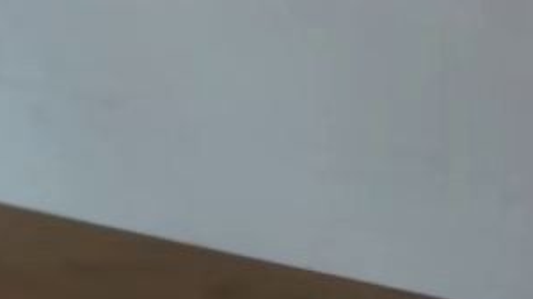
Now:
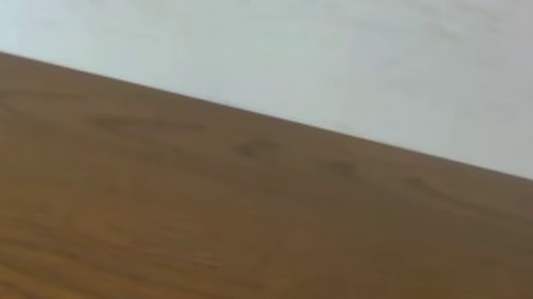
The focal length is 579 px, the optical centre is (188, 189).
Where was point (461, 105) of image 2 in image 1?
[421, 242]
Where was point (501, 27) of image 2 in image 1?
[450, 171]
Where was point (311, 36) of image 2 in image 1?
[278, 182]
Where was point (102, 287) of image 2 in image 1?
out of view
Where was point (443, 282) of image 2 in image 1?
out of view
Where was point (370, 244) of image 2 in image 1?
out of view
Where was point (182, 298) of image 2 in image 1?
out of view
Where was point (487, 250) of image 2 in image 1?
out of view
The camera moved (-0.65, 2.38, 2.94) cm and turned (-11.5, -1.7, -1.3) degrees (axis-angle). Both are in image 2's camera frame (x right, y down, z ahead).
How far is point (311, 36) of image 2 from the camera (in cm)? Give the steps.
Match in image 1: (278, 182)
Lens distortion: small
Without the rotation = (278, 182) rotated by (11.5, 1.7, 1.3) degrees = (299, 66)
Parallax in y = 66 - 36 = 30 px
Pixels from centre = 66 - 189 = -123 px
Depth = (focal length × move down - pixels from centre × move ahead) / parallax = (579 × 2.38 - (-123) × 2.94) / 30 = (1378.02 - (-361.62)) / 30 = 1739.64 / 30 = 58.0 cm
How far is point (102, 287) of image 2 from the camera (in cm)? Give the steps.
Match in image 1: out of view, so can't triangulate
Estimated depth ≈ 34.6 cm
